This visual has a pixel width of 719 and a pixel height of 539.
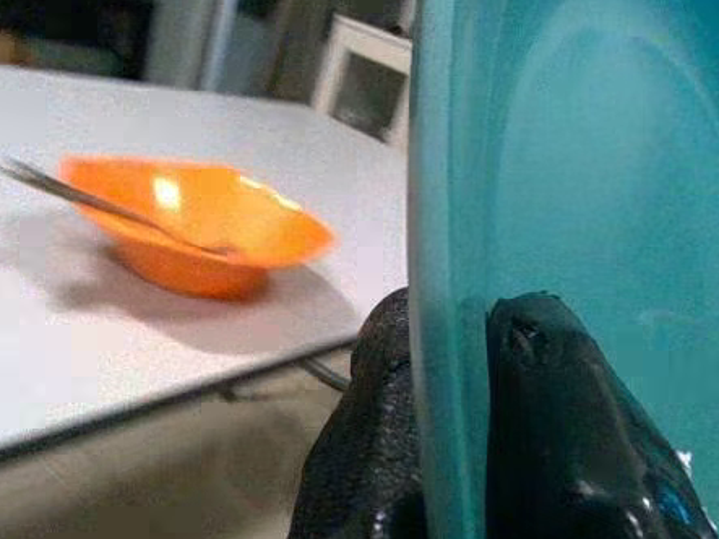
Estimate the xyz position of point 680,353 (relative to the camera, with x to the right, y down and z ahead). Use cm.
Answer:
(7.0, 1.8, 13.7)

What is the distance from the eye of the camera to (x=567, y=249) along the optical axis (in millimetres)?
111

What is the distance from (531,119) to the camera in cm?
10.7

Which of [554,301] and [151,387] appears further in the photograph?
[151,387]

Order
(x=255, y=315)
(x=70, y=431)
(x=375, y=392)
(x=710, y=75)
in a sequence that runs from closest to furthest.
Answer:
(x=375, y=392) < (x=710, y=75) < (x=70, y=431) < (x=255, y=315)

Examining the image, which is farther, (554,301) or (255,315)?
(255,315)

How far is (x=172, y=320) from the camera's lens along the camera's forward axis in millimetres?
437

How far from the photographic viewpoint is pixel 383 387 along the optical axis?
70mm

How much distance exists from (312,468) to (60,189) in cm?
40.9

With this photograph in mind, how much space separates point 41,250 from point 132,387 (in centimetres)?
16.1

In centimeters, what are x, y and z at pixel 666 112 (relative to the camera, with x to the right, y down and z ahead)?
(6.8, -3.5, 14.1)

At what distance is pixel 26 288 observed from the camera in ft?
1.400

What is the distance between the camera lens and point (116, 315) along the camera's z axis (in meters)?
0.426

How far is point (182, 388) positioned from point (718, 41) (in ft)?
1.041

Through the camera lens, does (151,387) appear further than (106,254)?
No

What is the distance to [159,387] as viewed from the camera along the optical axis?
37.2cm

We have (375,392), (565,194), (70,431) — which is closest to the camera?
(375,392)

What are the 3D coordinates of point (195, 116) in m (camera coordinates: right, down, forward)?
(-0.224, -0.211, 0.932)

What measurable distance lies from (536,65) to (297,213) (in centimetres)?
45.1

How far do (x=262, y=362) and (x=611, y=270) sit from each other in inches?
13.06

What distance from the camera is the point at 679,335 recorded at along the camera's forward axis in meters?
0.137

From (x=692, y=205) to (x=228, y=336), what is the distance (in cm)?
34.0

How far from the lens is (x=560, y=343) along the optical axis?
7.0 cm
